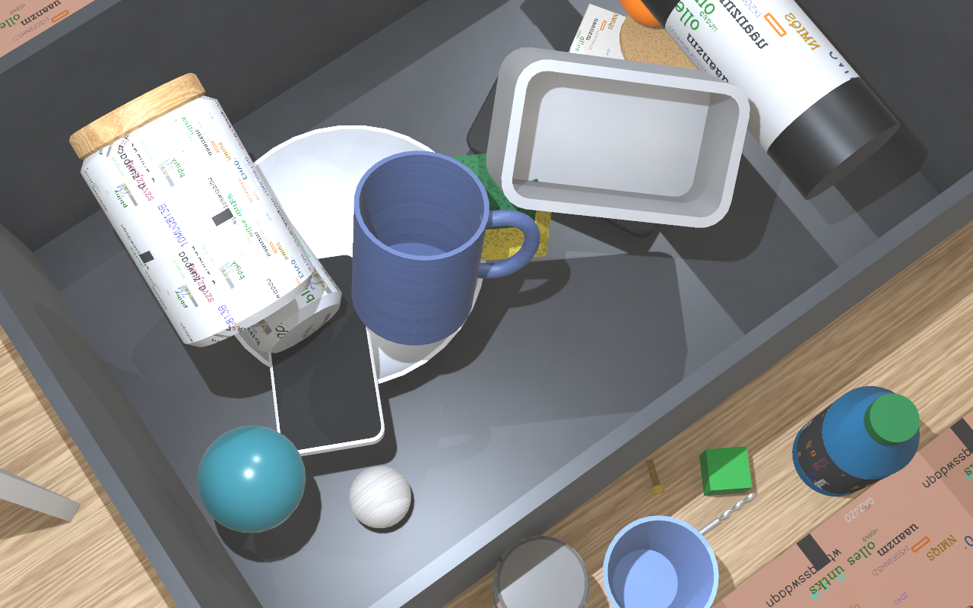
Q: Checking: how far is the bolt located at (654, 478) from the ball located at (380, 496)?
A: 7.7 inches
Q: Find which of the spot at (388, 98) and the ball located at (380, 496) lies farther from the camera.
A: the spot at (388, 98)
Q: What's the 3D distance the jar located at (192, 211) to the cup located at (660, 566)?
A: 16.1 inches
Q: From this vantage point, how far off is the jar located at (192, 211)?
A: 27.1 inches
Q: Not the pixel distance, the real one: how far is the spot at (597, 492) from the spot at (388, 98)?
A: 13.5 inches
Q: the camera and the spot at (257, 416) less than 80 inches apart?
A: yes
